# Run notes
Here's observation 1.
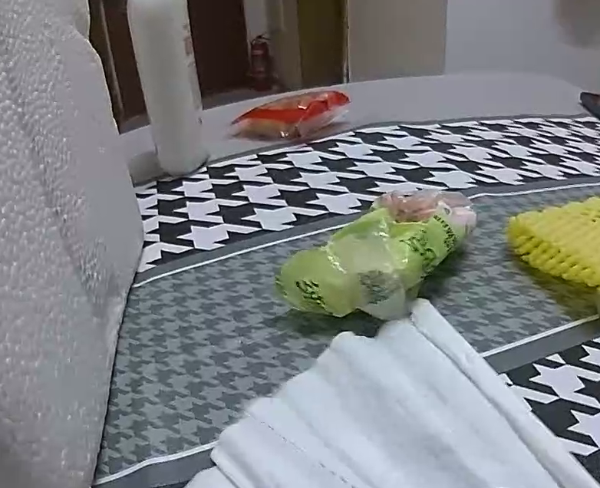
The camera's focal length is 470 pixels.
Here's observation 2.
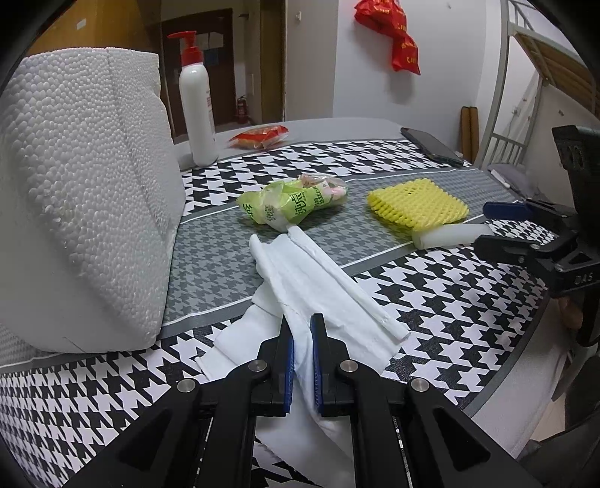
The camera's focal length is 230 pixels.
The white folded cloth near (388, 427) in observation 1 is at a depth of 129 mm.
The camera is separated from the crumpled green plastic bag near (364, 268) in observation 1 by 160 mm.
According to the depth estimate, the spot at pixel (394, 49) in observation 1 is 1560 mm from the camera.
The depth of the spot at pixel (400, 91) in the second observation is 1118 mm.
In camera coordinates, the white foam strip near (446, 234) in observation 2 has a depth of 173 mm.
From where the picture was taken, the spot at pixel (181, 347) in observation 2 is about 118 mm away.
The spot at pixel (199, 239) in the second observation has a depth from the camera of 179 mm.
